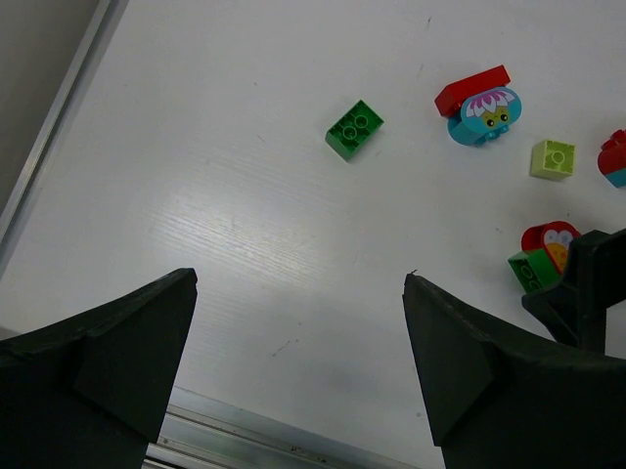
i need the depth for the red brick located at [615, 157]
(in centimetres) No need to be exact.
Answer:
The red brick located at [615, 157] sits about 38 centimetres away.
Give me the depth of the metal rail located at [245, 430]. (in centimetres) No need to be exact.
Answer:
It's roughly 35 centimetres from the lens.
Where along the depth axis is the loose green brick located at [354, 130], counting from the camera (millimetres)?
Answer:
The camera is 356 millimetres from the loose green brick located at [354, 130].
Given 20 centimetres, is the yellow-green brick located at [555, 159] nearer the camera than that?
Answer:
No
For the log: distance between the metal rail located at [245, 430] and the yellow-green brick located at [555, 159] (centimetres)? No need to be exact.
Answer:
roughly 40 centimetres
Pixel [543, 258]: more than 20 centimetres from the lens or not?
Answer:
Yes
